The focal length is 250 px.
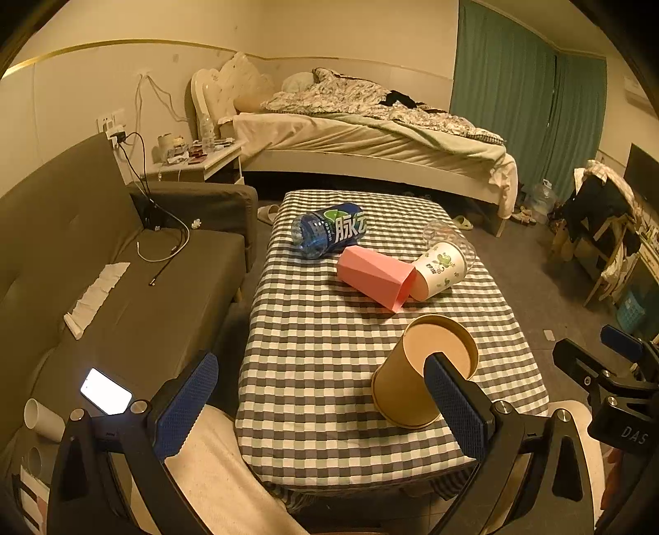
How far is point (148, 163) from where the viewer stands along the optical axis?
0.95 m

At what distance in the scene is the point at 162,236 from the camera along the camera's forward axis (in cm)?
77.7

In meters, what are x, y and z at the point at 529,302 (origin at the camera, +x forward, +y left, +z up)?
(1.051, -1.164, -0.115)

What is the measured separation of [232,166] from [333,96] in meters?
0.90

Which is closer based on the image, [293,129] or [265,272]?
[265,272]

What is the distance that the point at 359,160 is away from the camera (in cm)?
132.2

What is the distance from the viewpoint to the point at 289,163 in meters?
1.37

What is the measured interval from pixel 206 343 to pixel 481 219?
192.2 cm

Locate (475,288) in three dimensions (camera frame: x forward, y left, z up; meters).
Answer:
(0.366, -0.259, -0.011)

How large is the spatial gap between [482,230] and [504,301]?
5.120ft

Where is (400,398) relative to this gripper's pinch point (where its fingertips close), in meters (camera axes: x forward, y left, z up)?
(0.063, -0.069, -0.065)

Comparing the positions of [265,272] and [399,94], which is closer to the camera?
[265,272]

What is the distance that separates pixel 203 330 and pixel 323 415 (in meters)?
0.45

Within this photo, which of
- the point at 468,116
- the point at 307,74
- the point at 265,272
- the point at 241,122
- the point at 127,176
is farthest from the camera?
the point at 468,116

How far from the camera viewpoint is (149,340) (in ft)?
1.61

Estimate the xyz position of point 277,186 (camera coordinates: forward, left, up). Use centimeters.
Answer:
(169.9, 30.1, 67.8)

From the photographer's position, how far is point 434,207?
57.1 cm

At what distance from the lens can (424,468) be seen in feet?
0.58

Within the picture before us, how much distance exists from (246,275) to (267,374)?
0.89 m

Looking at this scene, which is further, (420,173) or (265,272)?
(420,173)

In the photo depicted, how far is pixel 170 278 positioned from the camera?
2.083 ft

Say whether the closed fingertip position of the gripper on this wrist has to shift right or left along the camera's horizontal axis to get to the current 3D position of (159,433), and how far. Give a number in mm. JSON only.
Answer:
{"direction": "left", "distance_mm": 48}

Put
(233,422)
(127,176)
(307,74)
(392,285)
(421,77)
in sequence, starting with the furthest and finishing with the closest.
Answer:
(421,77) > (307,74) > (127,176) > (392,285) > (233,422)

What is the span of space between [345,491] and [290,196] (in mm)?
552

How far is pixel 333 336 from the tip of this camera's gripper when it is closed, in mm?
166

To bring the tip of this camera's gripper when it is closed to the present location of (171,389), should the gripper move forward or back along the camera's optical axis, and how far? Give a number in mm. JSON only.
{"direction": "back", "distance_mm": 58}

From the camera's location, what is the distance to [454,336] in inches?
8.09
